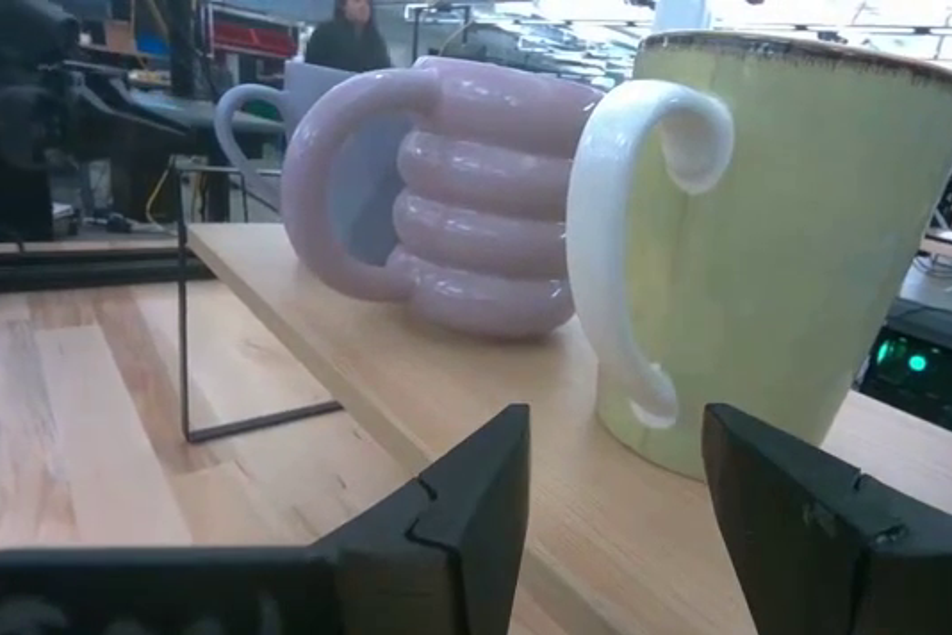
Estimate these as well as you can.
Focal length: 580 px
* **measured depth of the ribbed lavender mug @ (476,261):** 228 millimetres
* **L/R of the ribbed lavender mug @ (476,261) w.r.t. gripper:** left
